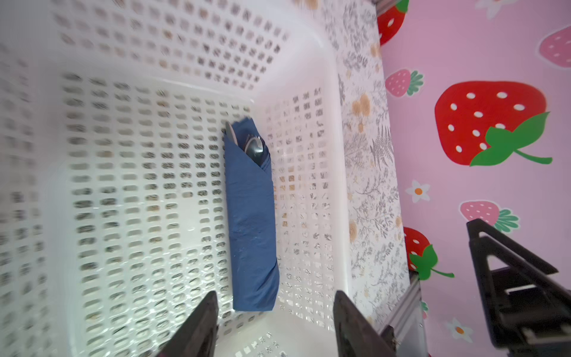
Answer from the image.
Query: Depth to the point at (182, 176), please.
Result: about 212 mm
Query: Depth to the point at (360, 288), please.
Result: about 415 mm
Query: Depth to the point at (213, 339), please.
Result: about 84 mm
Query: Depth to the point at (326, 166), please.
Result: about 210 mm
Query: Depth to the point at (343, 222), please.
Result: about 209 mm
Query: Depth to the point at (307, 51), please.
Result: about 202 mm
